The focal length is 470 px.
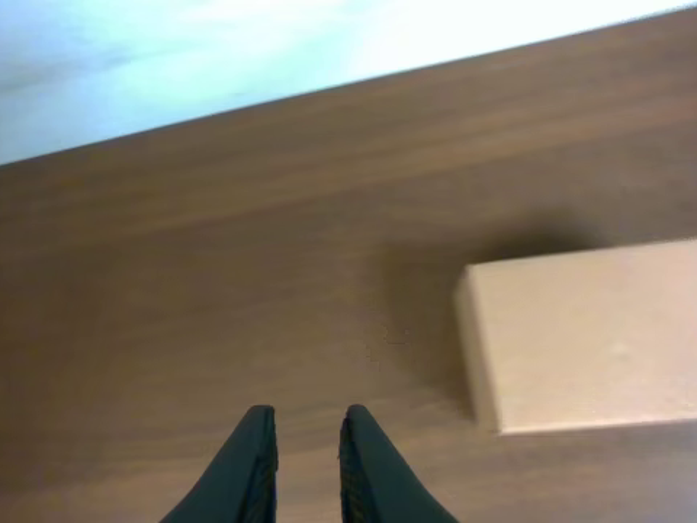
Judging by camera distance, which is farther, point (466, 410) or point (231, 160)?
point (231, 160)

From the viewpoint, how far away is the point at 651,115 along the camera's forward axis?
0.56 meters

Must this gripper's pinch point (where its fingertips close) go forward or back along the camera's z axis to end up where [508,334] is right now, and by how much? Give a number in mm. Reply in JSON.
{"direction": "forward", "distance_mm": 296}

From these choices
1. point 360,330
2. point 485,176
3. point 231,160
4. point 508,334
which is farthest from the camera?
point 231,160

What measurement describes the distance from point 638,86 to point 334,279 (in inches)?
16.57

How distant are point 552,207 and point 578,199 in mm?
29

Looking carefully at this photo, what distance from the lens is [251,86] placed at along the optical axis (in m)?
0.58

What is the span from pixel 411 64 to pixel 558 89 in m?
0.18

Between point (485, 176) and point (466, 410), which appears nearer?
point (466, 410)

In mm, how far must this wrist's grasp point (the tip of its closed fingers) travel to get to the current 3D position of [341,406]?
401

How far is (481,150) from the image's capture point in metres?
0.56

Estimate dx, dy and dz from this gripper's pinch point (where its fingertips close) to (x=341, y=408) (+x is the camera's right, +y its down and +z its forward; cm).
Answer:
(0.0, 11.6, 38.4)

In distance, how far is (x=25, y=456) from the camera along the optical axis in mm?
489

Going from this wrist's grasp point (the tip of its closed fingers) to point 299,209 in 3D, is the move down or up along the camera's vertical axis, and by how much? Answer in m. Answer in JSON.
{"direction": "up", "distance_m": 0.095}

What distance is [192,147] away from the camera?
0.60 metres

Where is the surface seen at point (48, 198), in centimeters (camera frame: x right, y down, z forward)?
(-39.8, -8.4, 59.8)

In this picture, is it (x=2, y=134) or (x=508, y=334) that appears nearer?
(x=508, y=334)

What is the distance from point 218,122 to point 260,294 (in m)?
0.25

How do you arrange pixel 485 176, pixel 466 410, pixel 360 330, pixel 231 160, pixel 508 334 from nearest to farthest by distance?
pixel 508 334 < pixel 466 410 < pixel 360 330 < pixel 485 176 < pixel 231 160

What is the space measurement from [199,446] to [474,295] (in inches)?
12.42

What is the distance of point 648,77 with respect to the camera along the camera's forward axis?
572mm

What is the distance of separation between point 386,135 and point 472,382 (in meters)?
0.30

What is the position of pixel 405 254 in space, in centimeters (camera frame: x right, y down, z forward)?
(6.2, -0.7, 52.7)

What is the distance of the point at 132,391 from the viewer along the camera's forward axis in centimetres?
50.3

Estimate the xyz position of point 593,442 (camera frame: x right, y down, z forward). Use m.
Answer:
(0.227, 0.168, 0.451)

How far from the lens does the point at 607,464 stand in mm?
444

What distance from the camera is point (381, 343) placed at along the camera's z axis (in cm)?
49.7
